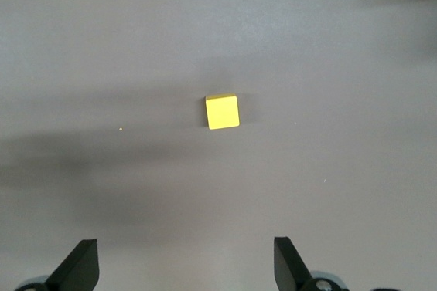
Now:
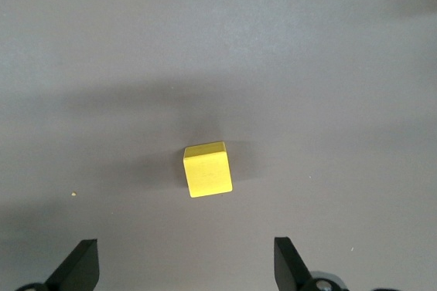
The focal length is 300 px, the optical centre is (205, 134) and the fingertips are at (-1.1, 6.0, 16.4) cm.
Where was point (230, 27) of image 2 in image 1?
[242, 9]
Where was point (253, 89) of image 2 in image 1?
[257, 55]
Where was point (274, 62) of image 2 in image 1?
[273, 36]
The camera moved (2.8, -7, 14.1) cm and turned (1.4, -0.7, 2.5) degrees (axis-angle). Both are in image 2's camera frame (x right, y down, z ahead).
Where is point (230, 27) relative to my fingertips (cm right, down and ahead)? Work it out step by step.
Match in image 1: (242, 9)
Lens distortion: small, but the parallax is too slight for a reliable depth
Estimated depth ≈ 34.6 cm
Right of the camera ≈ 2.8 cm
Down from the camera ≈ -12.5 cm
Offset = (right, down, depth) − fingertips = (2.8, -12.5, 34.6) − (-1.1, 6.0, 16.4) = (3.9, -18.5, 18.2) cm
Between the fingers? no
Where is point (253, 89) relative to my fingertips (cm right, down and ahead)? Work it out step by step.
Match in image 1: (257, 55)
Lens distortion: small
Without the rotation = (257, 55) rotated by (-1.4, 0.7, -2.5) degrees = (257, 60)
Parallax in y = 60 − 89 = -29 px
Pixels from centre = 60 − 134 = -74 px
Depth = (focal length × move down − pixels from centre × move ahead) ÷ parallax = (300 × (-7) − (-74) × 14.1) ÷ (-29) = (-2100 − (-1043.4)) ÷ (-29) = -1056.6 ÷ (-29) = 36.4 cm
Right of the camera = (x − centre x) × depth ÷ focal length = (253 − 205) × 36.4 ÷ 300 = 5.8 cm
Down from the camera = (y − centre y) × depth ÷ focal length = (89 − 134) × 36.4 ÷ 300 = -5.5 cm
Offset = (right, down, depth) − fingertips = (5.8, -5.5, 36.4) − (-1.1, 6.0, 16.4) = (6.9, -11.5, 20.0) cm
Between the fingers? no
